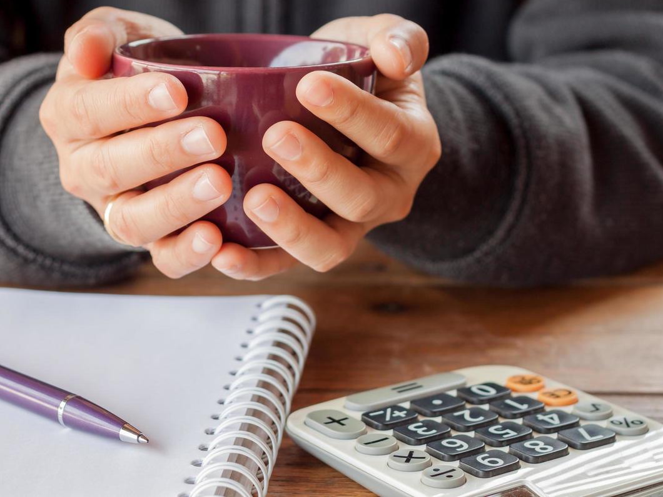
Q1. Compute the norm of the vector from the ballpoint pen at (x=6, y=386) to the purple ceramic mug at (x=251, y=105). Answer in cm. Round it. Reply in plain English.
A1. The actual distance between the ballpoint pen at (x=6, y=386) and the purple ceramic mug at (x=251, y=105) is close to 16 cm.

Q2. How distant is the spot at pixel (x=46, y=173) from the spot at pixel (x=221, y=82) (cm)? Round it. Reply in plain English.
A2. The Euclidean distance from the spot at pixel (x=221, y=82) to the spot at pixel (x=46, y=173) measures 20 cm.

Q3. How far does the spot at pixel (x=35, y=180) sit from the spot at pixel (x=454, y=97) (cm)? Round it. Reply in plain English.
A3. Going straight from the spot at pixel (x=454, y=97) to the spot at pixel (x=35, y=180) covers 25 cm.

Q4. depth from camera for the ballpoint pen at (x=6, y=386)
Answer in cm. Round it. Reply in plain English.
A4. The camera sees the ballpoint pen at (x=6, y=386) at a depth of 54 cm.

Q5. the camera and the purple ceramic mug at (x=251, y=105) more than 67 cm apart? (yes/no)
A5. No.

